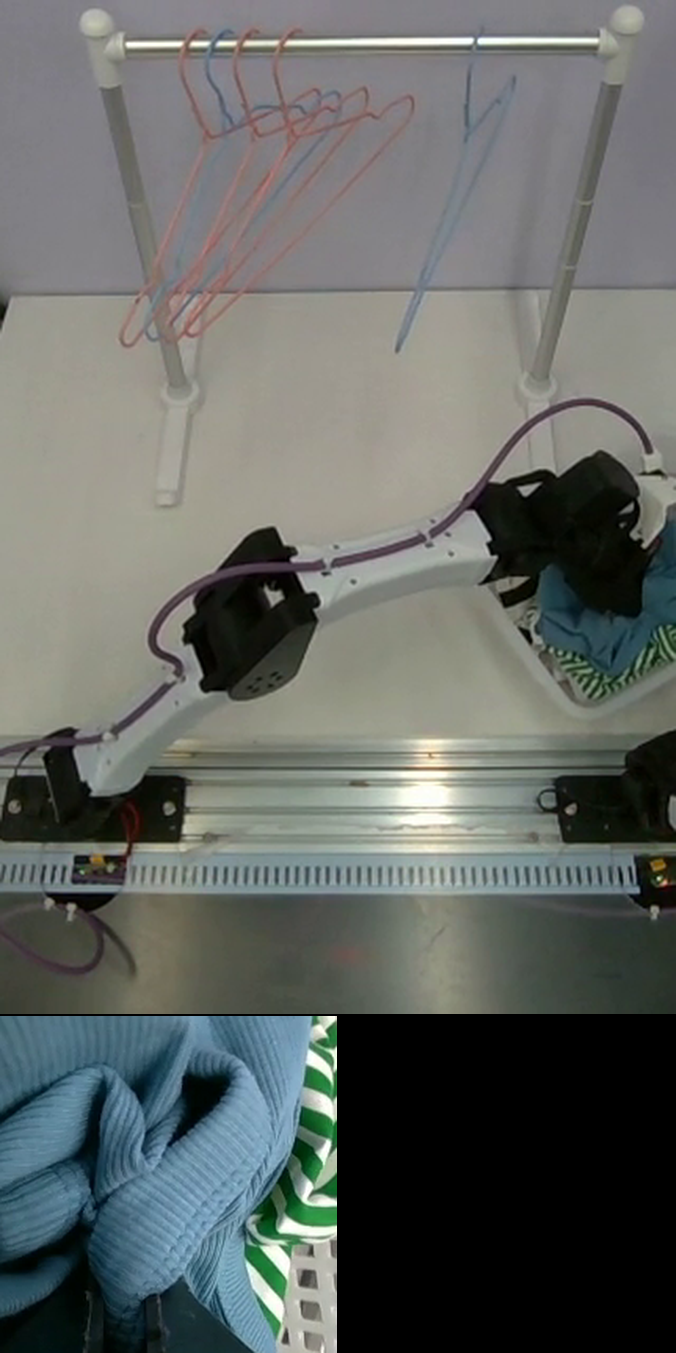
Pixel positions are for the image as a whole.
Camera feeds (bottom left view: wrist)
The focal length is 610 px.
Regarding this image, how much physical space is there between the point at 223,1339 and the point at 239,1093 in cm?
5.0

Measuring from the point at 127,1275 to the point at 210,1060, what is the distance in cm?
4.7

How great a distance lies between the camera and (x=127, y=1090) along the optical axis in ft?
0.347

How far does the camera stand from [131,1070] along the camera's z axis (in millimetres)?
109

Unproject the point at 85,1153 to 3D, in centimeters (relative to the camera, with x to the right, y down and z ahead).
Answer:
(-1.5, -0.6, 10.6)

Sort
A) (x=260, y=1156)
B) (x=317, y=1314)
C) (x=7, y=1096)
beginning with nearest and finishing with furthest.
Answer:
(x=7, y=1096) < (x=260, y=1156) < (x=317, y=1314)

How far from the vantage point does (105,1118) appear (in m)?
0.103

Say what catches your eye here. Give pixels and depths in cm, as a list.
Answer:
- green-and-white striped garment (319, 1170): 16.3 cm

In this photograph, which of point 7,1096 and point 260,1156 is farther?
point 260,1156

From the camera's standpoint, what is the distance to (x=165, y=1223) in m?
0.102

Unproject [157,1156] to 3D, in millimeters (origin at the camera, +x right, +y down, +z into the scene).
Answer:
(-2, -5, 108)

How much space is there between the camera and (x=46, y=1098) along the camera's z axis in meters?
0.102

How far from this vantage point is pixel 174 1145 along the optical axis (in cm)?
11.1

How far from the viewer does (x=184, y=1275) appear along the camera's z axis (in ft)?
0.373

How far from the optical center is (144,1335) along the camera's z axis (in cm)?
9.5
